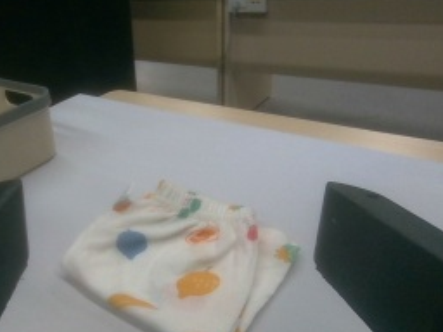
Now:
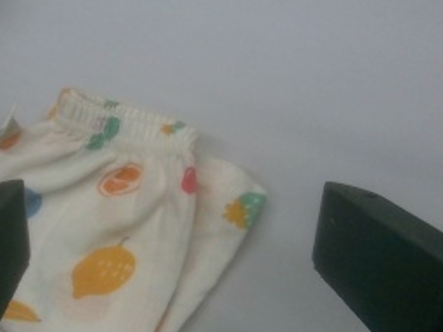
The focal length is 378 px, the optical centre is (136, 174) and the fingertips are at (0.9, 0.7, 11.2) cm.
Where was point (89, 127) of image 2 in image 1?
[179, 203]
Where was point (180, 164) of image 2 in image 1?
[245, 225]
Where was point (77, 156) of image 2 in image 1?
[171, 220]
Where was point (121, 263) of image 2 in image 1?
[210, 279]
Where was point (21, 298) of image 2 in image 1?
[139, 297]
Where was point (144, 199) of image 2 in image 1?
[221, 244]
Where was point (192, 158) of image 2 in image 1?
[253, 221]
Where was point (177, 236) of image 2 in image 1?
[247, 263]
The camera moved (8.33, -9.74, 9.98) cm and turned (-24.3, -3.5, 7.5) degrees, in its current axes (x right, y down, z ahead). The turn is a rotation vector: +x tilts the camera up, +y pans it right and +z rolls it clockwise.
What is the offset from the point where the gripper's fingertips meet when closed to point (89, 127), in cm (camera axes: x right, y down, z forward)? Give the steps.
In image 1: (179, 203)
Lens distortion: small
Without the rotation = (179, 203) rotated by (24.3, 3.5, -7.5) degrees = (199, 29)
Parallax in x = 199 - 89 = 110 px
Pixels from centre = 199 - 136 = 63 px
Depth = (focal length * move right - pixels from centre * move ahead) / parallax = (378 * 8.33 - 63 * 9.98) / 110 = (3148.74 - 628.74) / 110 = 2520 / 110 = 22.9 cm
Right of the camera = (x - centre x) * depth / focal length = (89 - 136) * 22.9 / 378 = -2.8 cm
Down from the camera = (y - centre y) * depth / focal length = (127 - 174) * 22.9 / 378 = -2.8 cm
Offset = (right, down, depth) - fingertips = (-2.8, -2.8, 22.9) - (0.9, 0.7, 11.2) = (-3.7, -3.5, 11.7) cm
Is that point where the fingertips would close? no
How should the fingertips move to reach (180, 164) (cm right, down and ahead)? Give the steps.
In image 1: (245, 225)
Lens distortion: small
Without the rotation = (245, 225) rotated by (24.3, 3.5, -7.5) degrees = (271, 43)
Parallax in y = 43 - 164 = -121 px
Pixels from centre = 43 - 174 = -131 px
Depth = (focal length * move down - pixels from centre * move ahead) / parallax = (378 * (-9.74) - (-131) * 9.98) / (-121) = (-3681.72 - (-1307.38)) / (-121) = -2374.34 / (-121) = 19.6 cm
Right of the camera = (x - centre x) * depth / focal length = (180 - 136) * 19.6 / 378 = 2.3 cm
Down from the camera = (y - centre y) * depth / focal length = (164 - 174) * 19.6 / 378 = -0.5 cm
Offset = (right, down, depth) - fingertips = (2.3, -0.5, 19.6) - (0.9, 0.7, 11.2) = (1.4, -1.2, 8.4) cm
Is that point where the fingertips would close? no
